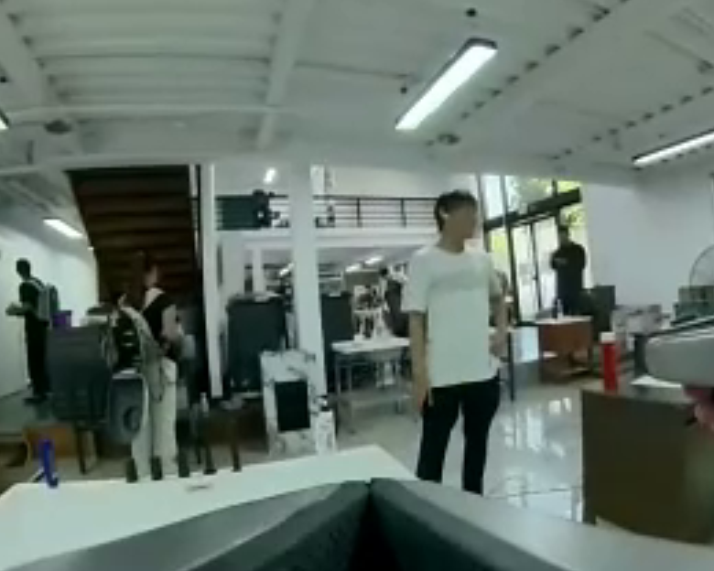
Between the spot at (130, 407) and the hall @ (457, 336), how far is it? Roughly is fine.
216 cm.
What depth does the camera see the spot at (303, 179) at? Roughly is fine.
395 cm.
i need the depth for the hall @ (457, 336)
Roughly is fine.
180 cm.
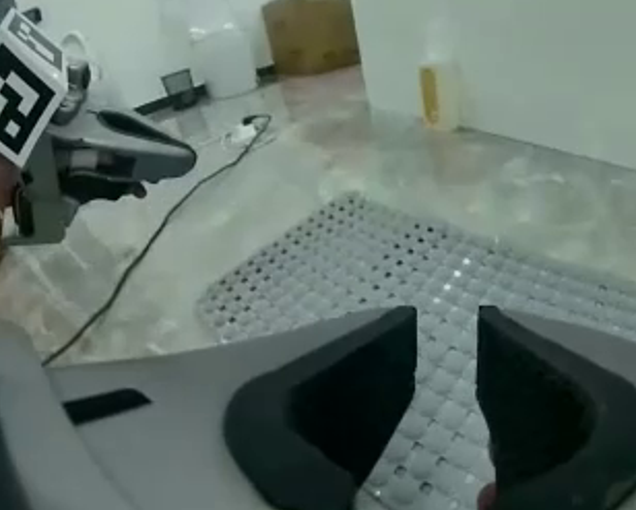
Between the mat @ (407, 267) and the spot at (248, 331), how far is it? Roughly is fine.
24 cm.
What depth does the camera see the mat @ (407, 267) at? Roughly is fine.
46 cm.
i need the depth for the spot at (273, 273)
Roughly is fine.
55 cm.
